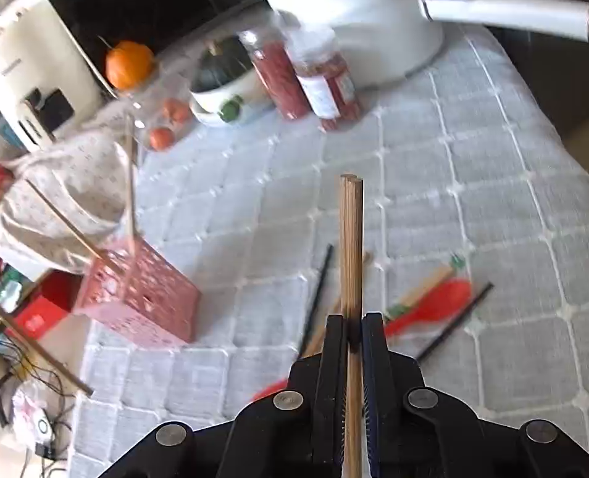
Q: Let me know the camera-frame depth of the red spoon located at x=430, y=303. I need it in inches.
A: 10.9 in
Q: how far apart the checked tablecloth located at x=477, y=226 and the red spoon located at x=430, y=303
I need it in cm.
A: 8.3 cm
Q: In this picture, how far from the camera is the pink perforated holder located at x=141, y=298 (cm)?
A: 31.6 cm
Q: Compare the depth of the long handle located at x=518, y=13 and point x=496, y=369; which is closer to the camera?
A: point x=496, y=369
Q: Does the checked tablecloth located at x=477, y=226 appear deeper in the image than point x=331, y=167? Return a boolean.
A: false
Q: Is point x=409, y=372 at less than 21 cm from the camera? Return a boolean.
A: true
